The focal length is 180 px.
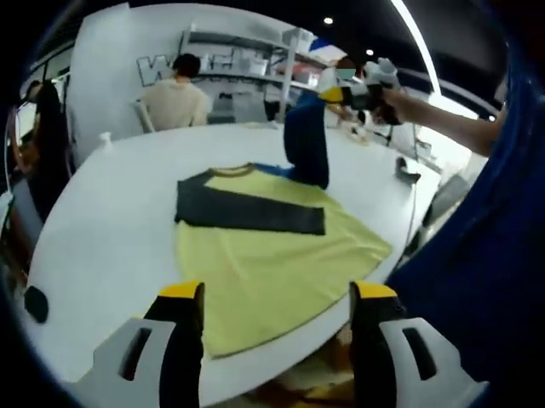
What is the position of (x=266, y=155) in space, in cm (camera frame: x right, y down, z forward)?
(-3.8, -18.1, 65.9)

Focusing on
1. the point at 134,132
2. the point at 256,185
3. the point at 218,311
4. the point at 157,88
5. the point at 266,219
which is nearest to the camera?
the point at 218,311

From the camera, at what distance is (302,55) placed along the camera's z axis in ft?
6.89

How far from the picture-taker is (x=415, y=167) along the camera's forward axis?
1.12 metres

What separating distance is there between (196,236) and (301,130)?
30.8 centimetres

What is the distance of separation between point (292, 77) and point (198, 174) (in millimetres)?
3095

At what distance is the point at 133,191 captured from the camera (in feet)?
1.15

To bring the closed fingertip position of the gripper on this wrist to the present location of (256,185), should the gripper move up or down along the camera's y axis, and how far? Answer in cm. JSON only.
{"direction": "up", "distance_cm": 9.7}

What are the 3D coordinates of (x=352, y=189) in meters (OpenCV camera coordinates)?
(0.239, -0.048, 0.536)

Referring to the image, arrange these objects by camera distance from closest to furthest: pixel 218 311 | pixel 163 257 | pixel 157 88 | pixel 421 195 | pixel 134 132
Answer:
pixel 218 311 < pixel 163 257 < pixel 421 195 < pixel 157 88 < pixel 134 132

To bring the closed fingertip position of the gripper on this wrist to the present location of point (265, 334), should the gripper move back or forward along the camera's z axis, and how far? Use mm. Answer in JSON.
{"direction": "forward", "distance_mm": 46}

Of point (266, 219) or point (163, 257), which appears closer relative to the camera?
point (163, 257)

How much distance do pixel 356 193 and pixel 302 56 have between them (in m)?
2.85

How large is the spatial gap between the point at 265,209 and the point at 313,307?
21.9 centimetres

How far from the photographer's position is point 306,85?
2.48 meters

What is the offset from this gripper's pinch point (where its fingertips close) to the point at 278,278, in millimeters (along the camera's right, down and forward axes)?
(5, 55, 118)

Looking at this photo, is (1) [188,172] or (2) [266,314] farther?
(1) [188,172]

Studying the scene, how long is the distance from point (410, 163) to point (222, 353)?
1640 millimetres

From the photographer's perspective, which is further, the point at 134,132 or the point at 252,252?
the point at 134,132

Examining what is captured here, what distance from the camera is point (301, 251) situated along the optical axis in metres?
0.29

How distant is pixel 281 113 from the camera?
2502mm

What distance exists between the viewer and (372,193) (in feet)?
1.76

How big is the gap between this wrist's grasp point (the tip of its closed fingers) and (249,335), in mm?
112

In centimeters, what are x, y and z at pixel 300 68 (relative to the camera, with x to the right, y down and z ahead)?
(42.9, -253.8, 266.1)

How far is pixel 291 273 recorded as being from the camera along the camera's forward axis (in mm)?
252

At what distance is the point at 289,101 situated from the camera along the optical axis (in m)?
3.03

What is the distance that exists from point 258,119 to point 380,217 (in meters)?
1.90
